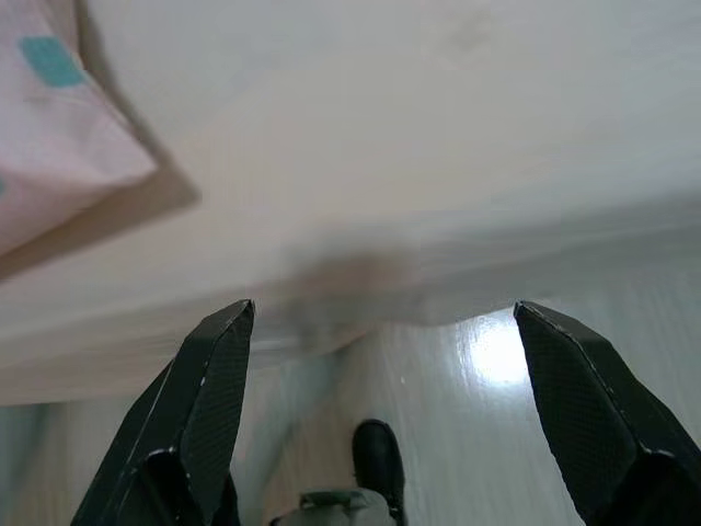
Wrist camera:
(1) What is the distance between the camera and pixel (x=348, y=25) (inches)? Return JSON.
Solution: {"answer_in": 11.5}
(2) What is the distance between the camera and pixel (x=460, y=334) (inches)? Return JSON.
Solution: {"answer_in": 24.9}
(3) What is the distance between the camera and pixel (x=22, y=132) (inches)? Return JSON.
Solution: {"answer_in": 8.0}
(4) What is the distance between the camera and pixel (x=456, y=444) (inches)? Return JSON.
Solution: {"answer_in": 24.6}
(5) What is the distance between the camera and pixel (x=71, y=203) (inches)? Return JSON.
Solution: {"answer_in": 9.2}
